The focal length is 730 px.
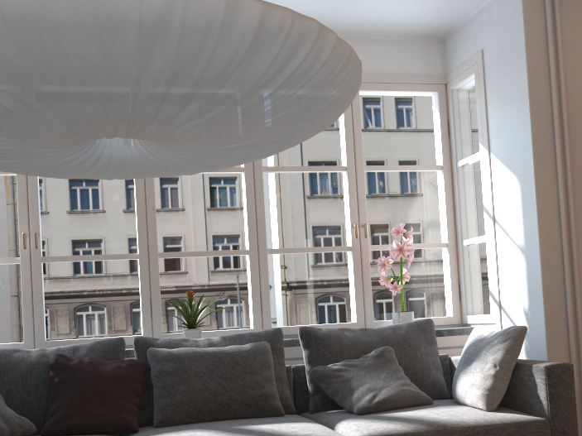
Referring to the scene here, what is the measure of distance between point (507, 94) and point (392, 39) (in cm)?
103

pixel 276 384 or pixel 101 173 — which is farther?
pixel 276 384

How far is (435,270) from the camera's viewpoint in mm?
53210

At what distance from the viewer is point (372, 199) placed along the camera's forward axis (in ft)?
180

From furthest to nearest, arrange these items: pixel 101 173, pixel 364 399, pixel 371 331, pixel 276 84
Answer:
pixel 371 331 → pixel 364 399 → pixel 101 173 → pixel 276 84

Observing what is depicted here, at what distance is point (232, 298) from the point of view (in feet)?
189

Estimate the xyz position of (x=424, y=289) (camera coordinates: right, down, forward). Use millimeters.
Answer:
(9689, 5246, 53151)

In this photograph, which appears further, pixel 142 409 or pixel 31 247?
pixel 31 247

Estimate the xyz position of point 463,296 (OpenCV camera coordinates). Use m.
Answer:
(1.16, 0.53, 4.92)

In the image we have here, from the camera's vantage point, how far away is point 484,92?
4658 millimetres

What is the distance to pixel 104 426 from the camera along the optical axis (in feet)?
11.1

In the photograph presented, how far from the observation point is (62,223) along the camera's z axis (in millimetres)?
59177

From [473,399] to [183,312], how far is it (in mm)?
1778

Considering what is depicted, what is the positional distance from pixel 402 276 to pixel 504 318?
68 cm

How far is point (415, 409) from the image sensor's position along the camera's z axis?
3.59m

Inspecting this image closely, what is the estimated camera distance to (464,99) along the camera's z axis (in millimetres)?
30952

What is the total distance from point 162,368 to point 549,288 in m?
2.16

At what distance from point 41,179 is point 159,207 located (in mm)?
9823

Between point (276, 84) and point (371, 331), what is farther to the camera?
point (371, 331)

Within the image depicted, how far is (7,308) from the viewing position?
2246 inches

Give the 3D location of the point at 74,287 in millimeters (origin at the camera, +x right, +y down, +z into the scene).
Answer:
(-17488, 5592, 58466)

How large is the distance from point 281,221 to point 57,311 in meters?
19.6

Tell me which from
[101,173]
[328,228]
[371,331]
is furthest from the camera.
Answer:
[328,228]
